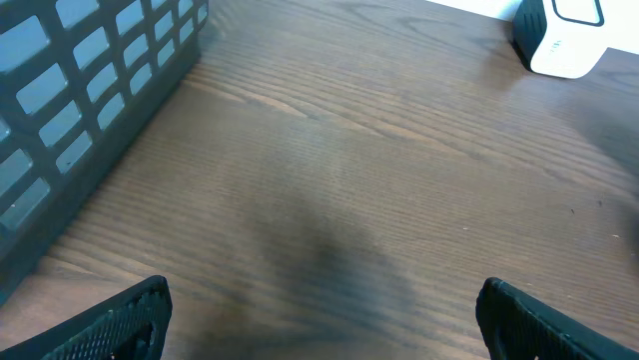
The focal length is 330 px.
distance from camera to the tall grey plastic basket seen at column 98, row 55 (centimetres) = 17
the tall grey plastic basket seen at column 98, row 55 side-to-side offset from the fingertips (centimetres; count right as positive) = -12
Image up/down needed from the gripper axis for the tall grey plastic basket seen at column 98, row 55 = up
